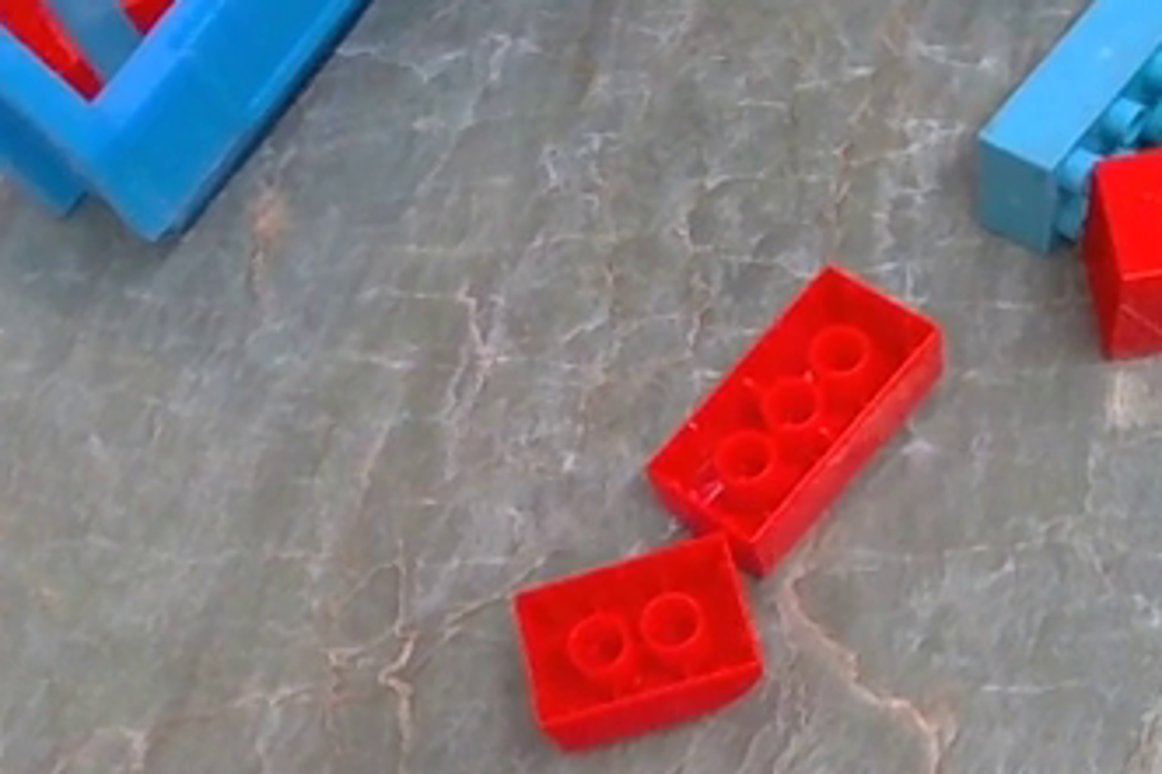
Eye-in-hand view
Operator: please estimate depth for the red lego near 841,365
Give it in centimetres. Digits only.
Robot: 30.9
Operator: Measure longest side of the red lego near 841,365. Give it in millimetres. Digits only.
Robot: 67
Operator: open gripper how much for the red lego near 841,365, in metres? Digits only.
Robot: 0.035
